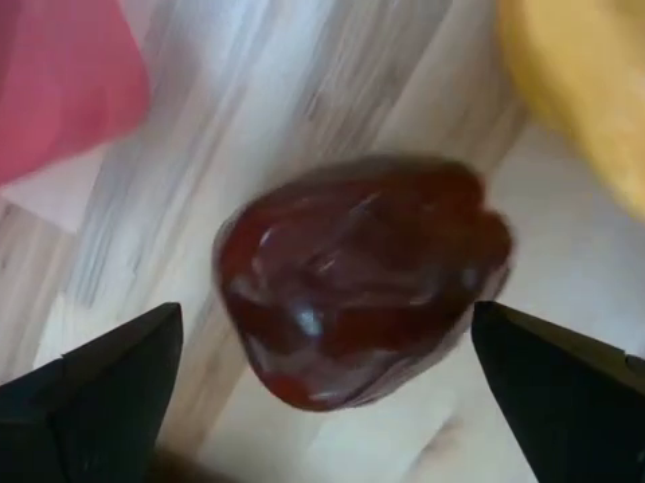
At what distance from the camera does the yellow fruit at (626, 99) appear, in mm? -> 100
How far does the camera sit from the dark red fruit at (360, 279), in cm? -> 10.3
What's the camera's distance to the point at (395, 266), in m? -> 0.104
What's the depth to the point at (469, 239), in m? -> 0.109
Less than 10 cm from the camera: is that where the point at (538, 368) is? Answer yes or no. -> yes
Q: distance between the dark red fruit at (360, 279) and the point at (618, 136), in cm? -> 6.7
